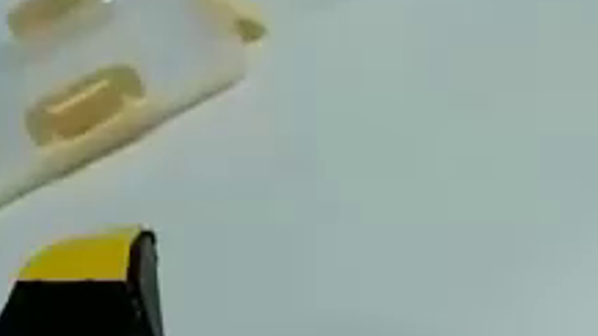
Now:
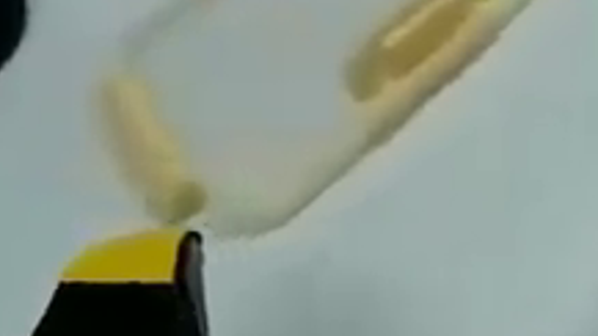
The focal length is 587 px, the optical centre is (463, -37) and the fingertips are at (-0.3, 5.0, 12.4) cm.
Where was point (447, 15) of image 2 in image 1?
[97, 102]
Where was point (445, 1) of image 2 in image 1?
[93, 92]
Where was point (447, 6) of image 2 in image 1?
[96, 96]
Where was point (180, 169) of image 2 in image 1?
out of view
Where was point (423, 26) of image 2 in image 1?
[78, 107]
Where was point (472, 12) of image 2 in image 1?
[125, 107]
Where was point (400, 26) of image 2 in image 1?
[64, 101]
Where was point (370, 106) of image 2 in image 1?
[44, 151]
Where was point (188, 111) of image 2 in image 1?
out of view
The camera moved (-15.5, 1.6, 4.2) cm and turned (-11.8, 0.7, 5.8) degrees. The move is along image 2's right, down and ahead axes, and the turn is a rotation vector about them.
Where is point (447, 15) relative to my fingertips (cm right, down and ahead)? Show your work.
Same point in image 1: (97, 102)
Lens distortion: too large to triangulate
Estimated depth ~ 18.4 cm
Right of the camera = (x - centre x) * depth / focal length = (447 - 463) * 18.4 / 587 = -0.5 cm
Down from the camera = (y - centre y) * depth / focal length = (15 - (-37)) * 18.4 / 587 = 1.6 cm
Offset = (right, down, depth) - fingertips = (-0.5, 1.6, 18.4) - (-0.3, 5.0, 12.4) = (-0.2, -3.4, 6.0) cm
Between the fingers? no
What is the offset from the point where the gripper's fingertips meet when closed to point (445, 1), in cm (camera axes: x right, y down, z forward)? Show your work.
Same point in image 1: (93, 92)
Lens distortion: too large to triangulate
Estimated depth ~ 18.1 cm
Right of the camera = (x - centre x) * depth / focal length = (445 - 463) * 18.1 / 587 = -0.6 cm
Down from the camera = (y - centre y) * depth / focal length = (1 - (-37)) * 18.1 / 587 = 1.2 cm
Offset = (right, down, depth) - fingertips = (-0.6, 1.2, 18.1) - (-0.3, 5.0, 12.4) = (-0.3, -3.8, 5.7) cm
Between the fingers? no
